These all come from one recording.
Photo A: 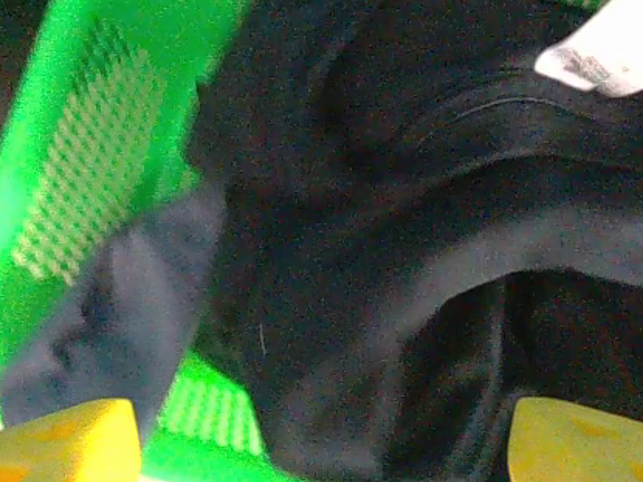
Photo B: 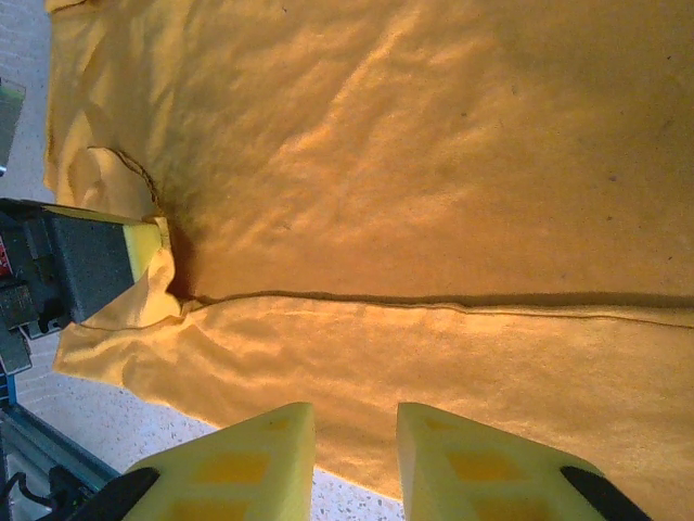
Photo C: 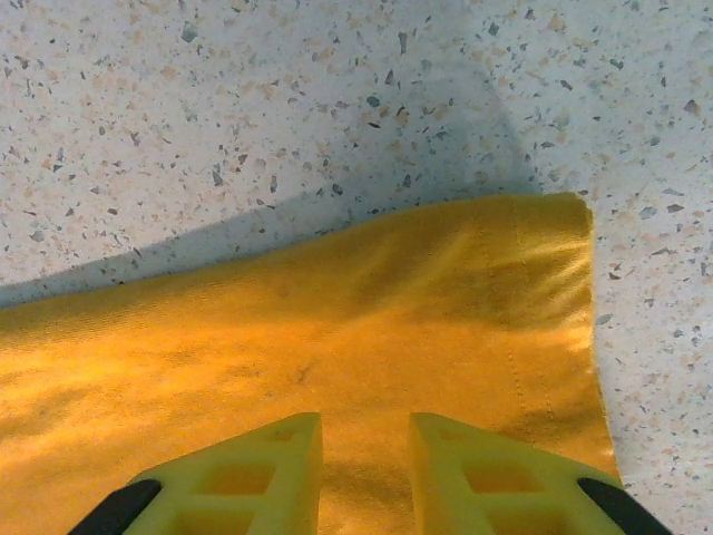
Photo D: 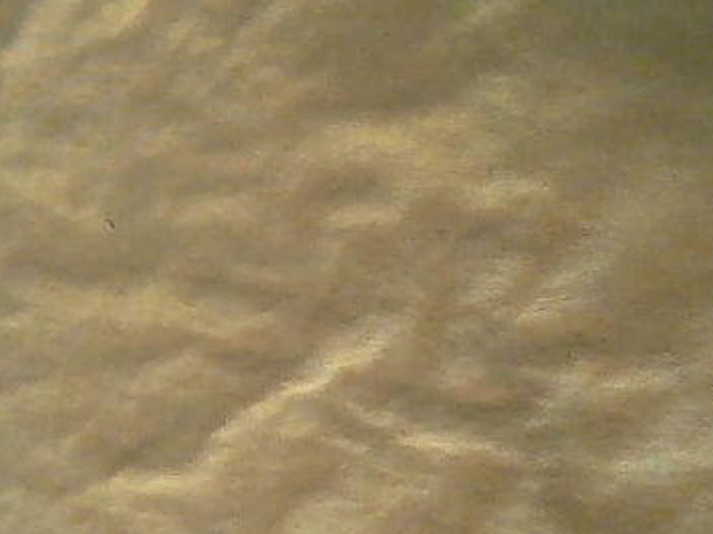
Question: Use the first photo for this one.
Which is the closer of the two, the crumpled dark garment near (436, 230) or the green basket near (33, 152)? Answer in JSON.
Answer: {"estimate": "crumpled dark garment"}

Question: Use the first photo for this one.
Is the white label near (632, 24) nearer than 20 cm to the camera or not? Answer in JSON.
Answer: {"estimate": false}

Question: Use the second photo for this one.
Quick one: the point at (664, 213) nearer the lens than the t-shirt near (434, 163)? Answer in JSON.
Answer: {"estimate": true}

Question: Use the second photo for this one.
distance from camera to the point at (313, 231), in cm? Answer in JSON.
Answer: {"estimate_cm": 23.8}

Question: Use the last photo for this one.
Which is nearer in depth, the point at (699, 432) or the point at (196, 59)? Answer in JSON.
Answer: {"estimate": "point at (699, 432)"}

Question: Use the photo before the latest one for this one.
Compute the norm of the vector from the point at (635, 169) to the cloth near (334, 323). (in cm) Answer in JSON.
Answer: {"estimate_cm": 8.8}

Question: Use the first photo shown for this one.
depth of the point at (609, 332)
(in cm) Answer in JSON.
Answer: {"estimate_cm": 22.8}

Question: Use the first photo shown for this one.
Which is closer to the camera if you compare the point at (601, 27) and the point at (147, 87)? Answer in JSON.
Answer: {"estimate": "point at (601, 27)"}

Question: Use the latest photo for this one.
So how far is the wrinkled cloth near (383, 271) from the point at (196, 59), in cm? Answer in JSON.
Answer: {"estimate_cm": 7.2}

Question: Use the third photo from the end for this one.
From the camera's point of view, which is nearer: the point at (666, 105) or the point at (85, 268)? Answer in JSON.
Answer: {"estimate": "point at (666, 105)"}

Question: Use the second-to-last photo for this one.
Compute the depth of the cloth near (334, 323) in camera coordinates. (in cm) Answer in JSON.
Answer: {"estimate_cm": 12.4}

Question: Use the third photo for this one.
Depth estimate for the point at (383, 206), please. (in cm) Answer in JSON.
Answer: {"estimate_cm": 11.9}

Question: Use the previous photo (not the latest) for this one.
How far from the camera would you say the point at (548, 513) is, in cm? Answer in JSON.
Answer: {"estimate_cm": 5.7}

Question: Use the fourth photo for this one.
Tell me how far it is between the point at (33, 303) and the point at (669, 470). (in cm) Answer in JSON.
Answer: {"estimate_cm": 18.3}

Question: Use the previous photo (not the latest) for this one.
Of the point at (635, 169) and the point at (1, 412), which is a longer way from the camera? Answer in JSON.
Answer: {"estimate": "point at (1, 412)"}

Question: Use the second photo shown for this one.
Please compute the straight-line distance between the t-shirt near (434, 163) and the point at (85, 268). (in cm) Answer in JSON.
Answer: {"estimate_cm": 18.2}

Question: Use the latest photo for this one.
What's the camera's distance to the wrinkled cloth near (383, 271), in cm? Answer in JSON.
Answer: {"estimate_cm": 18.5}

